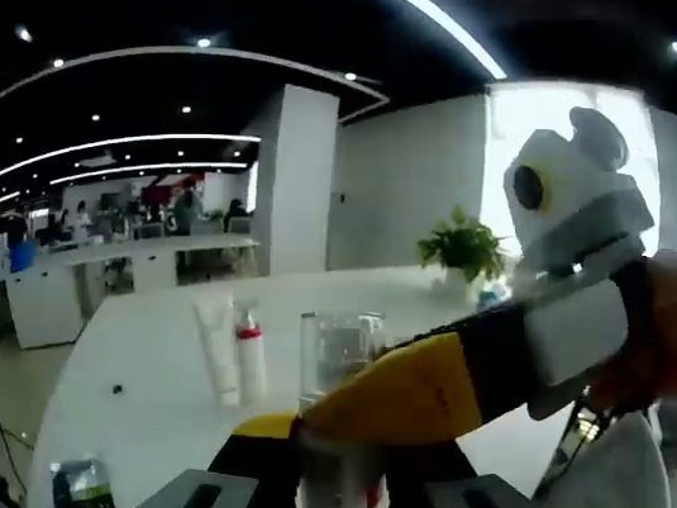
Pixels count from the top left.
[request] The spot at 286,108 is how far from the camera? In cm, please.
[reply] 249
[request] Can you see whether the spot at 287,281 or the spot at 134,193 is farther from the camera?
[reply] spot at 134,193
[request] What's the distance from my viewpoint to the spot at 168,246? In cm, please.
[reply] 212
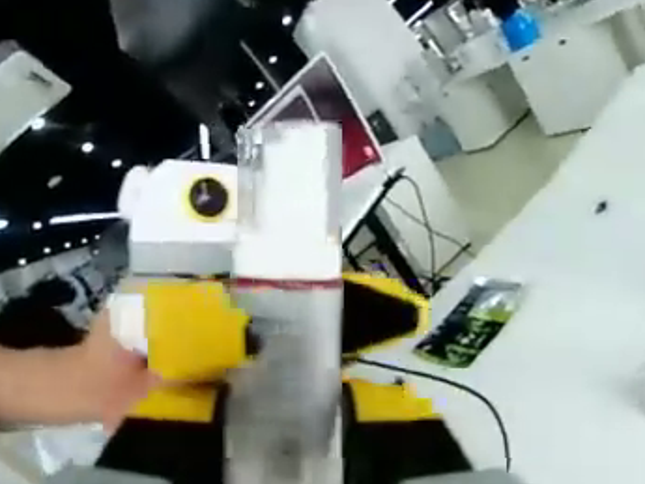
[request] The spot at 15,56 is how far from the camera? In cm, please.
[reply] 161
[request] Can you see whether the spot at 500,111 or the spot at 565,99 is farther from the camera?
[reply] spot at 500,111
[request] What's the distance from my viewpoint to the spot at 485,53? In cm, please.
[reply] 310
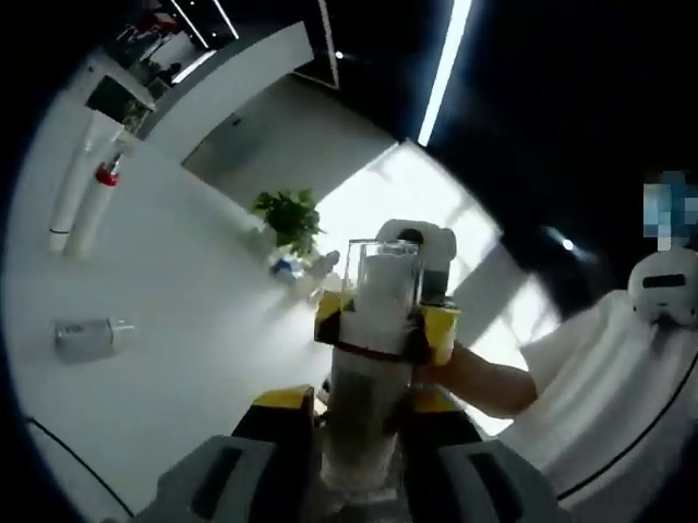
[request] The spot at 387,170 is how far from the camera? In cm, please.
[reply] 242
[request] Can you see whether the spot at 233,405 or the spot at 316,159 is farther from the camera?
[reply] spot at 316,159
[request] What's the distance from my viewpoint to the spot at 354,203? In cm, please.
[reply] 241
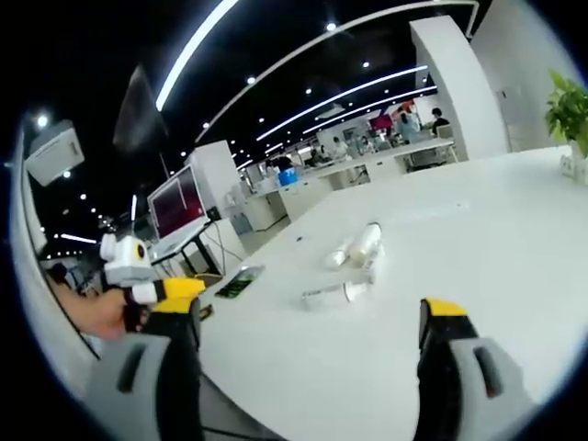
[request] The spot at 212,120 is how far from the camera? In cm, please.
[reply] 344
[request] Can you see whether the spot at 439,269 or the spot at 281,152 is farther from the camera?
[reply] spot at 281,152
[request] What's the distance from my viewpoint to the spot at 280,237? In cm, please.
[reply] 78
